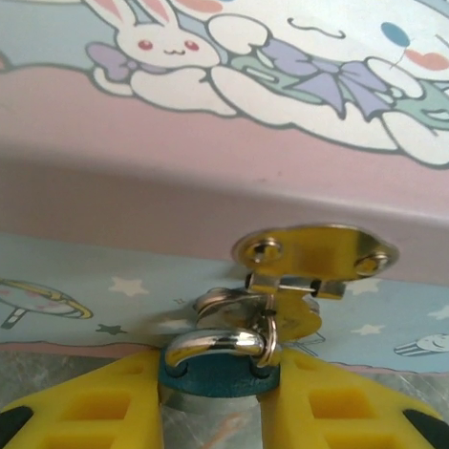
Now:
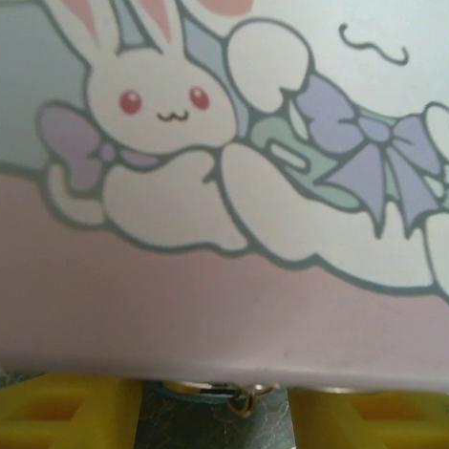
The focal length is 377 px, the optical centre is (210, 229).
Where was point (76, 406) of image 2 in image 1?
on the gripper
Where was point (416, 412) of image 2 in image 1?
on the gripper
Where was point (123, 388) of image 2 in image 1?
on the gripper
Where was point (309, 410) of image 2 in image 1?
on the gripper
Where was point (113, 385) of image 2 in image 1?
on the gripper
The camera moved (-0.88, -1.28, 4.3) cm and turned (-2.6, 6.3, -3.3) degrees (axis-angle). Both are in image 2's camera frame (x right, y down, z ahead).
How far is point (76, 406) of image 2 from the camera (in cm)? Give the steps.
Same point in image 1: it moves with the camera, so can't triangulate
Depth by eye ≈ 7.1 cm
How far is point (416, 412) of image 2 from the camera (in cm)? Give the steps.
Same point in image 1: it moves with the camera, so can't triangulate
Depth by eye ≈ 6.4 cm
